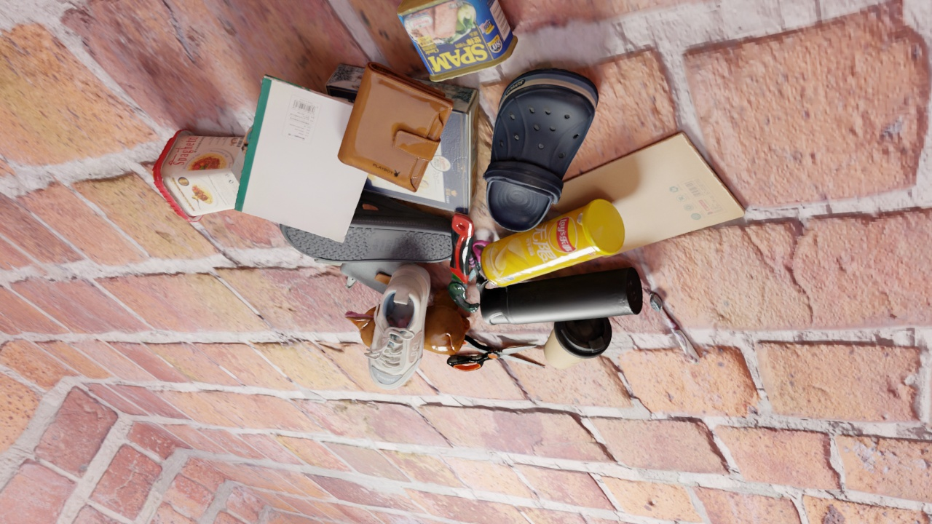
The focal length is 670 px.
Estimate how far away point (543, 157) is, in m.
0.741
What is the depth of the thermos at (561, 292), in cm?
99.6
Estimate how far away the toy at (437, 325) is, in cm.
116.8
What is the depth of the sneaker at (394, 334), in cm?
106.6
